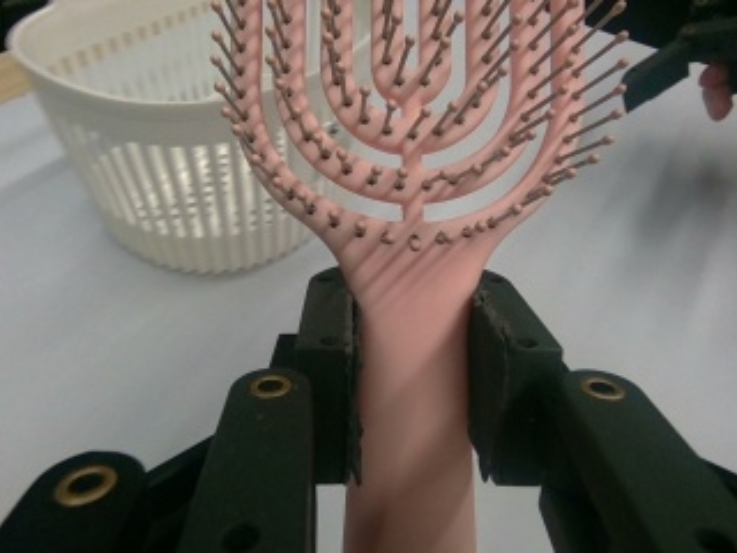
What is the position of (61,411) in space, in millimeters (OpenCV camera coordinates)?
(-126, 55, 201)

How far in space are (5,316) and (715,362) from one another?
343 mm

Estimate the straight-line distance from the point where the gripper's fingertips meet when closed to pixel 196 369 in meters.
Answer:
0.139

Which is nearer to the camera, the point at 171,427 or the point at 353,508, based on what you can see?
the point at 353,508

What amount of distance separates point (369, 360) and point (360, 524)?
1.21 inches

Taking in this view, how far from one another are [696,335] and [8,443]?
1.055 ft

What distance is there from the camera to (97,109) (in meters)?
0.172

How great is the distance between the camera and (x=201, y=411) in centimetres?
20.8

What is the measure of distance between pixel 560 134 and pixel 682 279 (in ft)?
0.833

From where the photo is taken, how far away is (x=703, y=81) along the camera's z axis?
0.286 metres

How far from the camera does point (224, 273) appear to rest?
0.836 ft

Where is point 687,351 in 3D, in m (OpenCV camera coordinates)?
(0.162, 0.038, 0.255)

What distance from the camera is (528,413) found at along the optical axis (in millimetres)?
76

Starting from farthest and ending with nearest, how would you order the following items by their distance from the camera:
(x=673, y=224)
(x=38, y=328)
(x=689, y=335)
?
(x=673, y=224) → (x=689, y=335) → (x=38, y=328)

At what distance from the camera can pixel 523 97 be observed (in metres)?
0.081

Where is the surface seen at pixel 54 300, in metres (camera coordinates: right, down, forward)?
(-0.149, 0.011, 0.234)

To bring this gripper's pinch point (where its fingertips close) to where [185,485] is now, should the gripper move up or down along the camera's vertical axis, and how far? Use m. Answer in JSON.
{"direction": "down", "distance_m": 0.021}

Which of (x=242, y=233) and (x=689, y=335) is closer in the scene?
(x=242, y=233)

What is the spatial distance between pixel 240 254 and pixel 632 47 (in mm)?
443

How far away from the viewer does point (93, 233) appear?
10.30 inches

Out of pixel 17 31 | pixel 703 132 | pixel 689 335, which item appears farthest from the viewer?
pixel 703 132

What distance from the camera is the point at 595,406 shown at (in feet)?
0.219

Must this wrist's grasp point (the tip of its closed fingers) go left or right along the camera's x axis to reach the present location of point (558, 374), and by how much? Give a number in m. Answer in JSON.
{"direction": "right", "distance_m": 0.020}

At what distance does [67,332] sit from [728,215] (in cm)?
39.1

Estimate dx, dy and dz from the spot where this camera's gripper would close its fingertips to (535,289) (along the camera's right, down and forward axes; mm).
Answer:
(82, -1, 158)

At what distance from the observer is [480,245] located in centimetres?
8.5
